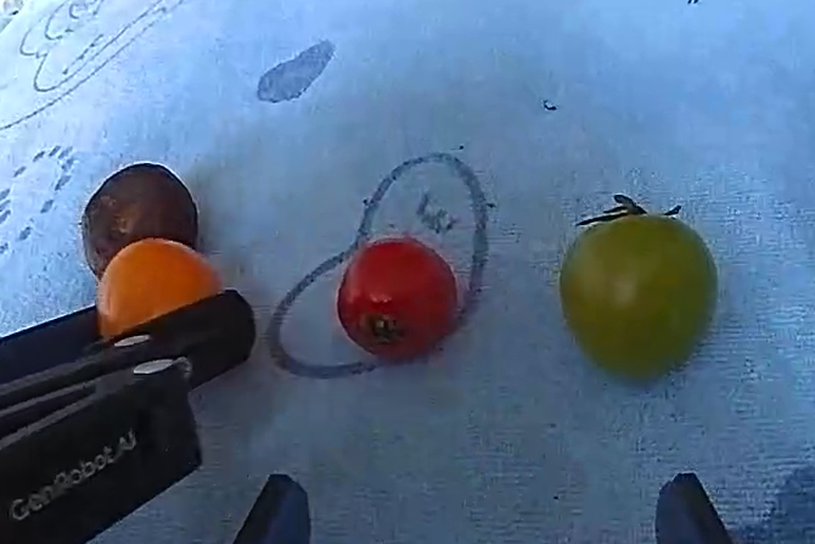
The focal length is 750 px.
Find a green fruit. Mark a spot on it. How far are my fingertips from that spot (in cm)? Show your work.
Where the fingertips would meet: at (481, 511), depth ≈ 12.9 cm
Green fruit: at (636, 278), depth ≈ 14.8 cm
Ahead = object depth - fingertip depth = 14.8 - 12.9 = 1.9 cm
Right of the fingertips ≈ 3.1 cm
Down from the fingertips ≈ -4.2 cm
Distance = √(ahead² + right² + down²) = √(1.9² + 3.1² + (-4.2)²) = 5.6 cm
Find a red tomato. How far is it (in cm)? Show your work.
Position in the image: (399, 293)
Edge pixels: (354, 256), (439, 341)
Apparent size = √((439 - 354)² + (341 - 256)²) = 120 px
Actual size ≈ 2.9 cm
Distance from the camera = focal length × actual size / apparent size = 750 × 2.9 / 120 = 18.1 cm
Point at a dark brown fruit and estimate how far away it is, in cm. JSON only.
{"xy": [142, 201], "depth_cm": 22.0}
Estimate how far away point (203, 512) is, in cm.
16.9
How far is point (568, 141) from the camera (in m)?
0.223
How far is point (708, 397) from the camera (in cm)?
15.8
